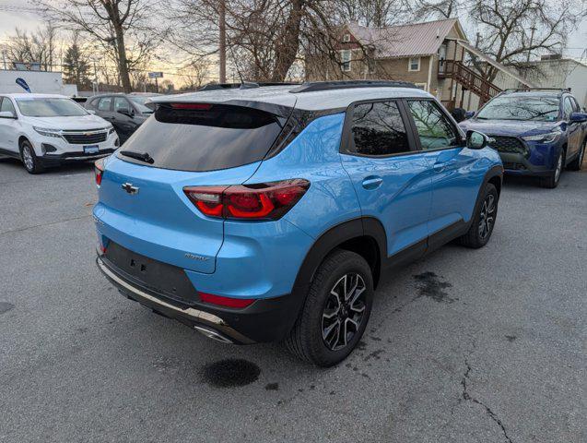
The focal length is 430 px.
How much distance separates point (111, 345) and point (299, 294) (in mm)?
1529

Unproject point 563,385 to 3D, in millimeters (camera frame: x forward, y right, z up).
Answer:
(2666, 1657, -1004)

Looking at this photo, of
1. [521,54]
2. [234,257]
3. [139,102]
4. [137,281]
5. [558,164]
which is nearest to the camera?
[234,257]

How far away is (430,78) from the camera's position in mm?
33375

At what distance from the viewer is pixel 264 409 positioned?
248 cm

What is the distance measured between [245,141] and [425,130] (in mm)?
1869

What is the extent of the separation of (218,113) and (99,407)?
1.83 m

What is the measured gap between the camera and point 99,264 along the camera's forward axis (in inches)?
121

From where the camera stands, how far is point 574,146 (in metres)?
9.46

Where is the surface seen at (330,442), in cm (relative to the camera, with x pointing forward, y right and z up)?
(224, 19, -114)

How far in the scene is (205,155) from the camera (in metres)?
2.47

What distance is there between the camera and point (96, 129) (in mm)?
9750

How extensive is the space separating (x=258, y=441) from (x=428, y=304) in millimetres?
2045

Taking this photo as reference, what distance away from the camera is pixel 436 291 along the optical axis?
3.98 meters

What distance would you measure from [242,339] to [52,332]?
1.75 meters

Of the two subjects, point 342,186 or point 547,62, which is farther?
point 547,62

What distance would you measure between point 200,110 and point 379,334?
2.03m

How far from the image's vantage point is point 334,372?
2.81 meters

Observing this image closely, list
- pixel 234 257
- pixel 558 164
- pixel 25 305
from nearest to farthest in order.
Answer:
pixel 234 257
pixel 25 305
pixel 558 164

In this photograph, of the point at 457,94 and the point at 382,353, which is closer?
the point at 382,353

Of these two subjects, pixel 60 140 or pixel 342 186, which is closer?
pixel 342 186

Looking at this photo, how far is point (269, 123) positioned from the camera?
98.0 inches

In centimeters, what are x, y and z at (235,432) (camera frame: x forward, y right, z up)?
(230, -31, -112)
